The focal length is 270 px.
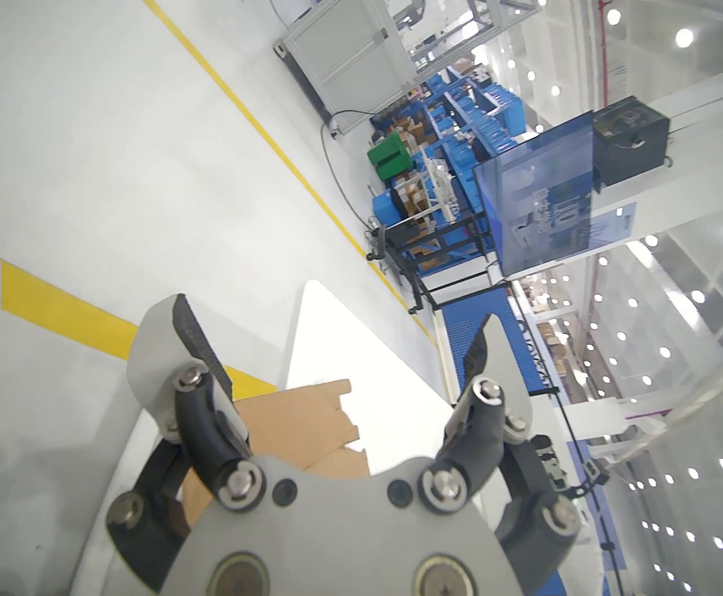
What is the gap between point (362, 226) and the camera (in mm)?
2665

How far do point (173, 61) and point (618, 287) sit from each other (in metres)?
6.269

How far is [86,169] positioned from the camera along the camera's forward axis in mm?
708

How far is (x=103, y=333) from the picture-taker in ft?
2.132

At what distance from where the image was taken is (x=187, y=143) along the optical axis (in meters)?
1.067

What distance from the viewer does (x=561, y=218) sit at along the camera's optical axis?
2300 mm

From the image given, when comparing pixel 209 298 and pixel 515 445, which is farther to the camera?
pixel 209 298

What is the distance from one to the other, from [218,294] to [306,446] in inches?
33.68

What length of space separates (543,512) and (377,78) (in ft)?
10.341

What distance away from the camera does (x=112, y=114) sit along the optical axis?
807 millimetres

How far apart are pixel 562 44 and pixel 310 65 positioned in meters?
4.259

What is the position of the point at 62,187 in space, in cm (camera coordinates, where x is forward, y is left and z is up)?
(64.8, 74.1, 30.4)

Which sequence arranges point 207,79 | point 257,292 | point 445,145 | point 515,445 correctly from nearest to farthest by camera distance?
point 515,445 → point 257,292 → point 207,79 → point 445,145

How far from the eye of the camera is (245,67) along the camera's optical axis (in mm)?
1645

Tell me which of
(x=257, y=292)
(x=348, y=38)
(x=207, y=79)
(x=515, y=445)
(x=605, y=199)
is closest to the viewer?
(x=515, y=445)

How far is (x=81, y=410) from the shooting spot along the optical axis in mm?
563

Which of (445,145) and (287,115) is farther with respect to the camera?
(445,145)

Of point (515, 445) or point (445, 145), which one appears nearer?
point (515, 445)

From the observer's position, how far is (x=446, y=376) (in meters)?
3.698

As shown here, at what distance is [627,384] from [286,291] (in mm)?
5694

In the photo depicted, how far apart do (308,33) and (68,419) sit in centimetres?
295.0

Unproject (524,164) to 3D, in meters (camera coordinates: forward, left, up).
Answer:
(1.967, -1.348, 1.045)

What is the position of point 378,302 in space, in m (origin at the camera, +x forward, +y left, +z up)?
(2.377, -0.285, 0.007)
